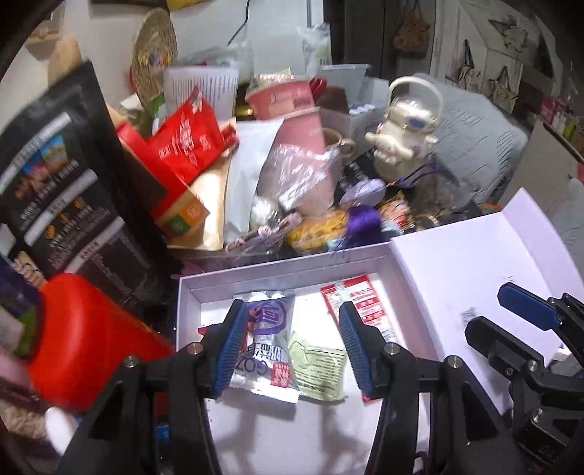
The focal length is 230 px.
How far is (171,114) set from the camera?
276mm

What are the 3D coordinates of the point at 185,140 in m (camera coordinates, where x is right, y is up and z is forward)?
(-0.140, 0.142, 0.251)

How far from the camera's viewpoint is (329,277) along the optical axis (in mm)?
242

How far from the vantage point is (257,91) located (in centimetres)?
21.3

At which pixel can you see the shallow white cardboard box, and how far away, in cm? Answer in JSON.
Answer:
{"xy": [190, 292], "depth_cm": 21.5}

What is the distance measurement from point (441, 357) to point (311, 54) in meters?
0.50

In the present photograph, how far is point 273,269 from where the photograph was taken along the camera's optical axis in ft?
0.70

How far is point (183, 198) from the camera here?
0.576ft

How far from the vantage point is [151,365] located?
0.07 metres

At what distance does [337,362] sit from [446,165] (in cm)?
54.9

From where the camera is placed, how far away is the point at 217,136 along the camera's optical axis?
231 mm

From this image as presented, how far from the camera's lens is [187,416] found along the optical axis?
0.04 metres

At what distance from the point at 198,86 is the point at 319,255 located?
293 millimetres

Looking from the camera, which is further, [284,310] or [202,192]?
[202,192]

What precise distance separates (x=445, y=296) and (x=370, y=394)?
0.532 feet

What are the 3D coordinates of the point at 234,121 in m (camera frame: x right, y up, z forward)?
(-0.075, 0.166, 0.258)

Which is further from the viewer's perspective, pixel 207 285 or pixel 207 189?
pixel 207 189

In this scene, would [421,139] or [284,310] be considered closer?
[284,310]
